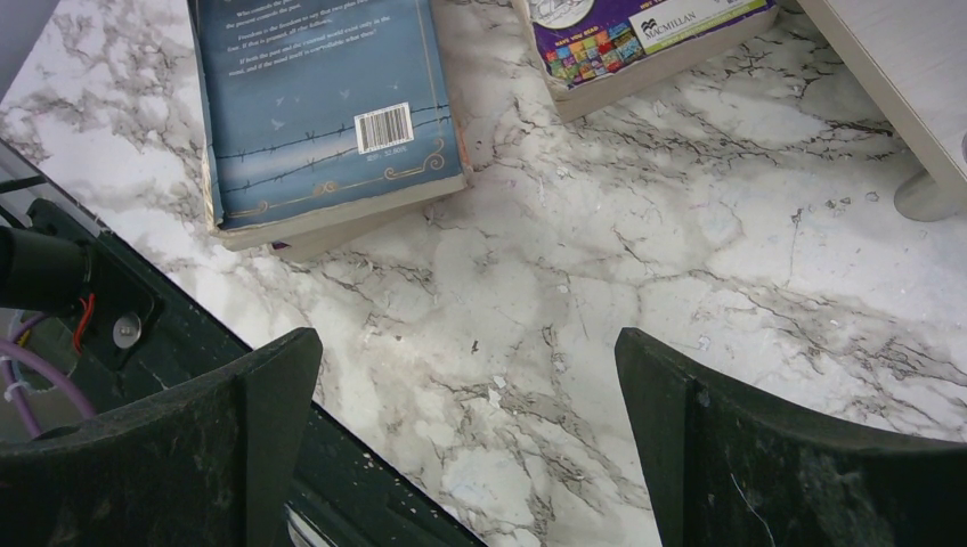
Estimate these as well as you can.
the blue book located at 333,148 less than 10 cm from the end effector fingertips
Options: No | Yes
No
